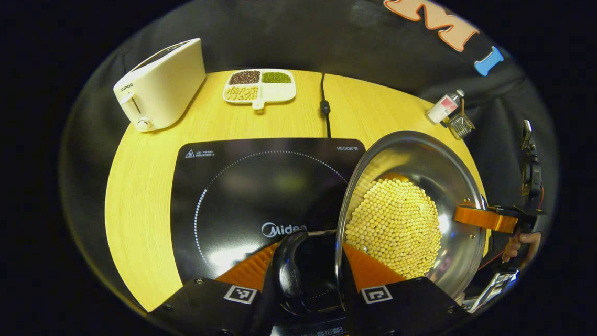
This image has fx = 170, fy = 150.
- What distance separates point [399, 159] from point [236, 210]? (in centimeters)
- 19.1 cm
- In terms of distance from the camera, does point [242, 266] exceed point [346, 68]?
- No
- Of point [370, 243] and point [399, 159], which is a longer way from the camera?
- Point [399, 159]
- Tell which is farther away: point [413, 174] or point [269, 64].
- Point [269, 64]
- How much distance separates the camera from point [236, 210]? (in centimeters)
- 15.9 cm
